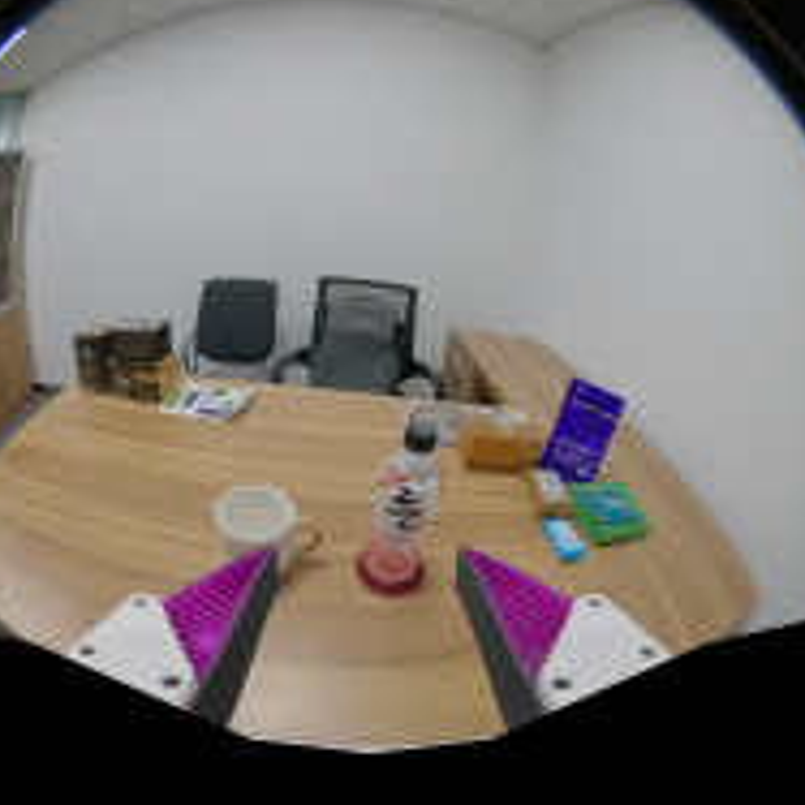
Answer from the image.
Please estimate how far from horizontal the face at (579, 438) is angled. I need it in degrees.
82 deg
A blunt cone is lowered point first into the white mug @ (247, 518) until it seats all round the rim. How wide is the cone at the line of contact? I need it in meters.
0.083 m
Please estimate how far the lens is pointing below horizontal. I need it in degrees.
26 deg
